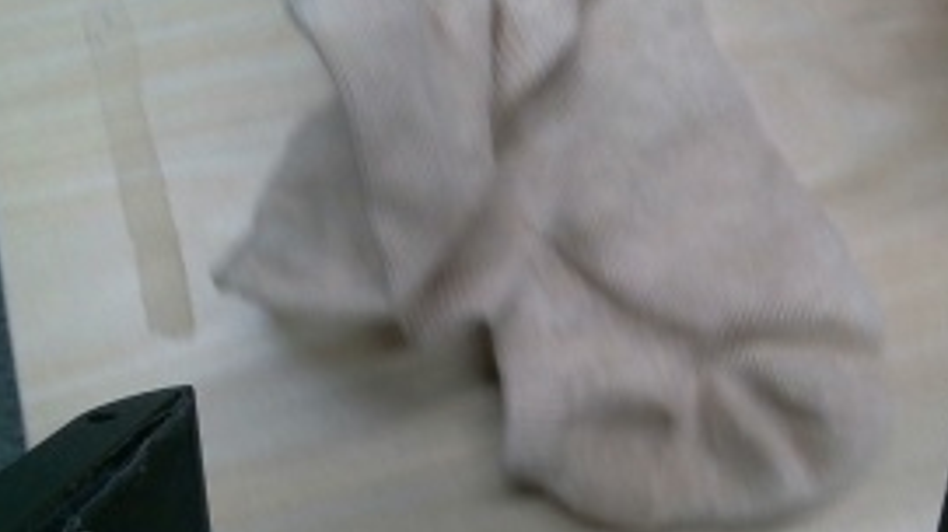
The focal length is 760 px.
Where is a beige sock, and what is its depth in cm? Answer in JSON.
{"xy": [589, 288], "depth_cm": 15.6}
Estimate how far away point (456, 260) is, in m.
0.144
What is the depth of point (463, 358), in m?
0.153
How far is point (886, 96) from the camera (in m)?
0.165
